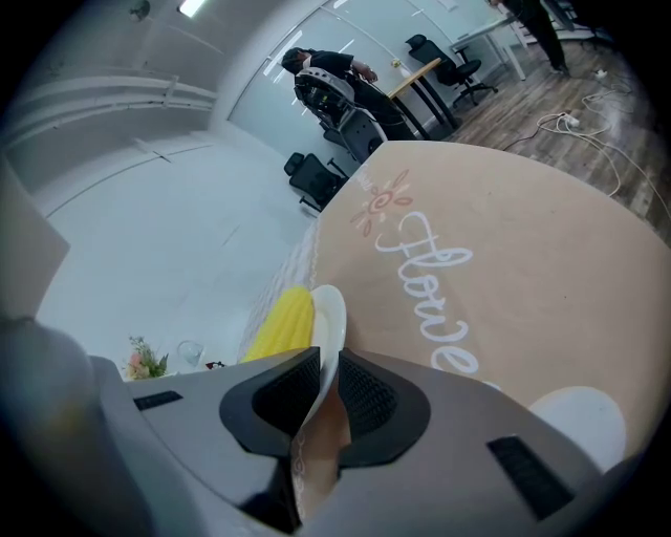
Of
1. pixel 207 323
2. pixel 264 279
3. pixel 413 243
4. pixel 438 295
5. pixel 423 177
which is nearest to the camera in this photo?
pixel 438 295

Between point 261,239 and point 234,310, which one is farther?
point 261,239

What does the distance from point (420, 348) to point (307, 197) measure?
2.329 metres

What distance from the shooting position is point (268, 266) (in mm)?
1025

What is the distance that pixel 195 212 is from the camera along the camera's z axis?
0.838 metres

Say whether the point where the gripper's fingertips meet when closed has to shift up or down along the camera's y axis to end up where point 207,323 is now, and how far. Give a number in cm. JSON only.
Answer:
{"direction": "down", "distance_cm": 18.5}

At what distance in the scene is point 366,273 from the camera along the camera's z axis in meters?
0.147

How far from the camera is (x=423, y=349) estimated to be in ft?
0.243

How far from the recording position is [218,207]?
1.011m

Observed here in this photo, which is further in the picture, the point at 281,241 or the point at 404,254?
the point at 281,241

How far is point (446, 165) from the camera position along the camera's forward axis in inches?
4.66

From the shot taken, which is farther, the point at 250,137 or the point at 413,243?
the point at 250,137

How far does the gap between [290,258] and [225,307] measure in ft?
1.686

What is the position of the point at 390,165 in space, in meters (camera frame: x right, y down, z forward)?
(0.094, -0.169, 0.217)

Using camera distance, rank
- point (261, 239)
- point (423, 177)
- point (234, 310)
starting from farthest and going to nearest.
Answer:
point (261, 239)
point (234, 310)
point (423, 177)

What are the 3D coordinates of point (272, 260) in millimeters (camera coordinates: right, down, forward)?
(-429, -67, 1083)

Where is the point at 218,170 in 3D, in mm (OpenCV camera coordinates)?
(-1167, -1028, 1253)

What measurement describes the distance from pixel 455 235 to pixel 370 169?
0.853ft

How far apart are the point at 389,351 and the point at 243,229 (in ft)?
4.109

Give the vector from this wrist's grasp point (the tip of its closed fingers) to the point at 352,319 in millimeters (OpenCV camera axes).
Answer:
(25, -10, 25)

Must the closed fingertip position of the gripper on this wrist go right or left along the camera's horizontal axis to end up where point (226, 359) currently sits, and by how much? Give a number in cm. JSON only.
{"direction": "left", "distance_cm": 37.7}

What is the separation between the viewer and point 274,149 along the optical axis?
1878 mm

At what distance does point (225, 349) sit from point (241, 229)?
84.9 cm

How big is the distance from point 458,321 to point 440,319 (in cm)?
1.0

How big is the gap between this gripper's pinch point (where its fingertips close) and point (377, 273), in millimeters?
74

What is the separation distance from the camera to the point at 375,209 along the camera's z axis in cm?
18.9

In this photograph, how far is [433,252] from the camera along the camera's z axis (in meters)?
0.097
